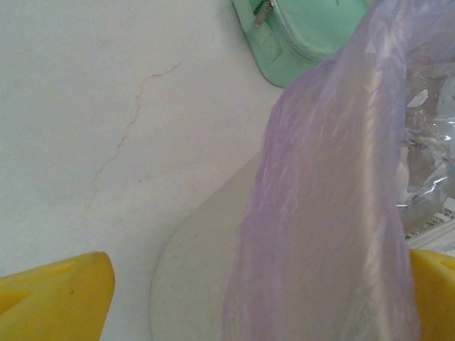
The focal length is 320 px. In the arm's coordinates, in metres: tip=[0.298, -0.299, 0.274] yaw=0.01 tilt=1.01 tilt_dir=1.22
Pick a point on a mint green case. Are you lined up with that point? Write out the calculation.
Mint green case: pixel (301, 5)
Spot straight below the gripper: (122, 298)
Gap right in the image ≈ 0.168 m
Gap up in the image ≈ 0.379 m
Image right, in the arm's axes = (cos(yaw), sin(yaw)) = (cos(0.01), sin(0.01)) = (1.000, 0.010)
Image up, in the arm's axes = (-sin(yaw), cos(yaw)) = (-0.010, 1.000)
Move = gap right * image right + gap up * image up = 0.168 * (1.000, 0.010) + 0.379 * (-0.010, 1.000) = (0.164, 0.381) m
New position = tip + move = (0.298, -0.299) + (0.164, 0.381) = (0.462, 0.082) m
Distance to move = sqrt(0.164^2 + 0.381^2) = 0.415 m
Lined up (within 0.02 m)? 0.415 >= 0.02, so no
